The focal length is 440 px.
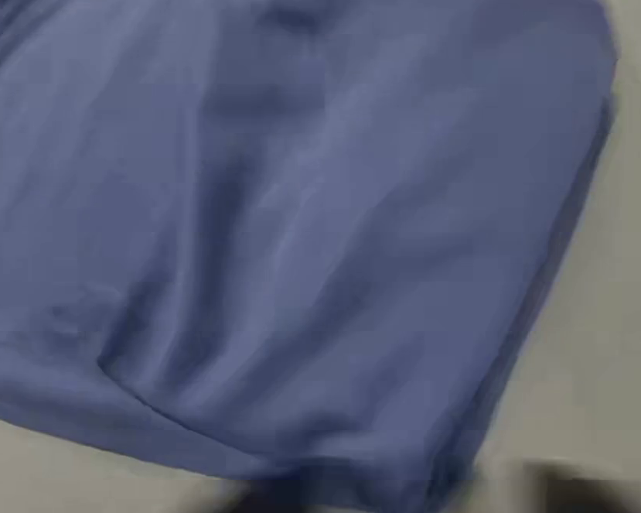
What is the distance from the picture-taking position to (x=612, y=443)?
0.361 ft

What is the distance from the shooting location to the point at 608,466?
0.356ft

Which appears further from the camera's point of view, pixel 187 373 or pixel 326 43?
pixel 326 43

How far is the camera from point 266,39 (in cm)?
13.7

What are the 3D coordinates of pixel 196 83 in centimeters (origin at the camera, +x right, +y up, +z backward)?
(-4.3, 5.6, -13.6)

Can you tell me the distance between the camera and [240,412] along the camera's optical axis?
10.3cm

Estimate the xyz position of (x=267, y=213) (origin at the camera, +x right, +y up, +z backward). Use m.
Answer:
(-0.015, 0.012, -0.122)

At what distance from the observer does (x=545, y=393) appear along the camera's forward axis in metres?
0.122

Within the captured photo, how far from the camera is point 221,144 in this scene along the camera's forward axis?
126mm

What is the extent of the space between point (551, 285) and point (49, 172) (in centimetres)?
18.3

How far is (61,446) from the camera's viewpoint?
0.518ft

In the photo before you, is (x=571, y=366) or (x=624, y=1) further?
(x=624, y=1)

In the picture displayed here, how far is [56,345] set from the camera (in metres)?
0.123

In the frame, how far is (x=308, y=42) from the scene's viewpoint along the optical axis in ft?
0.440

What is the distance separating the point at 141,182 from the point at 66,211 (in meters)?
0.032

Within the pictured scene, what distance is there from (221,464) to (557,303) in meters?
0.113

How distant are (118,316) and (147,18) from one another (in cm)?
12.0

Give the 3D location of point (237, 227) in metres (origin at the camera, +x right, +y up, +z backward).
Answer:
(-0.023, 0.008, -0.121)

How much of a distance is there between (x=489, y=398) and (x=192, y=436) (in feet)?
0.293
